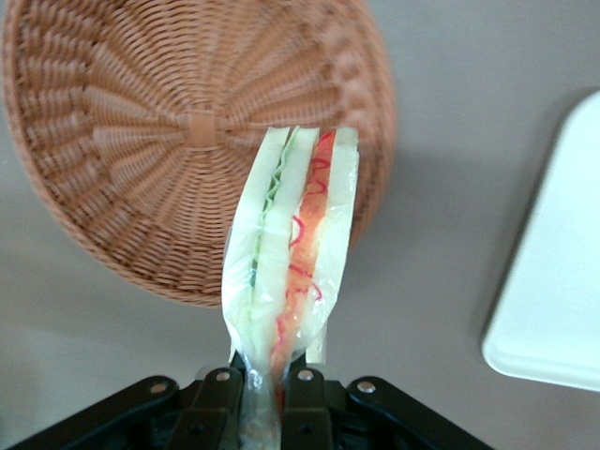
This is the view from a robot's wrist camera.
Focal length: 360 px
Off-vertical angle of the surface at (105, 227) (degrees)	31
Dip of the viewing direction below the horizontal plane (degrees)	67
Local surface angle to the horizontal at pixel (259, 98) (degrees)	1
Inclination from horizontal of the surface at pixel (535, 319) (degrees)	0
